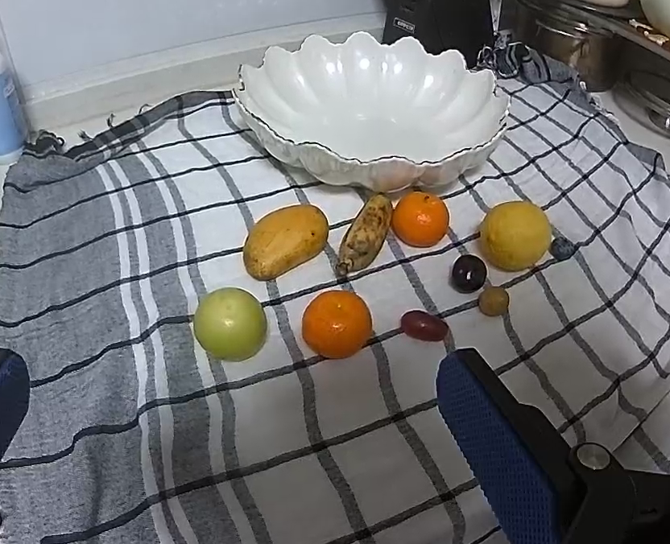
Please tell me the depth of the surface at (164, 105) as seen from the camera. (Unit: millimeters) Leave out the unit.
525
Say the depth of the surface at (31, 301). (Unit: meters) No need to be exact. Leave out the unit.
0.34
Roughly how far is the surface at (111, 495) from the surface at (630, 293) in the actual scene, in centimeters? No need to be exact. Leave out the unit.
42
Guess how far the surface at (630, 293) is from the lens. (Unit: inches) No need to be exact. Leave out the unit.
15
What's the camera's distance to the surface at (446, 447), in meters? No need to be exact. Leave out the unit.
0.29
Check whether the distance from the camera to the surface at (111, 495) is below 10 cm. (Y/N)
N
